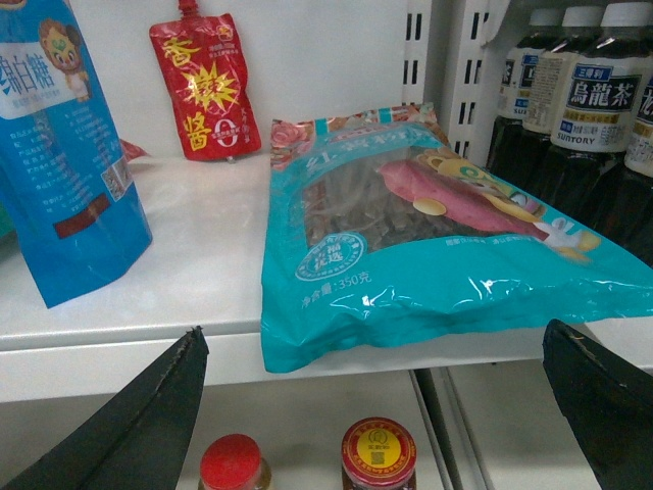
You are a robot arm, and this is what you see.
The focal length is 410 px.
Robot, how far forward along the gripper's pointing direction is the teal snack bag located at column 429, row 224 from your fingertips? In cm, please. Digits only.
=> 13.7
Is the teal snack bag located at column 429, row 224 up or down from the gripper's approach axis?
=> down
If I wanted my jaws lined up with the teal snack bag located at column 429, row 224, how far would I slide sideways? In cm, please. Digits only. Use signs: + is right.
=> 4.5
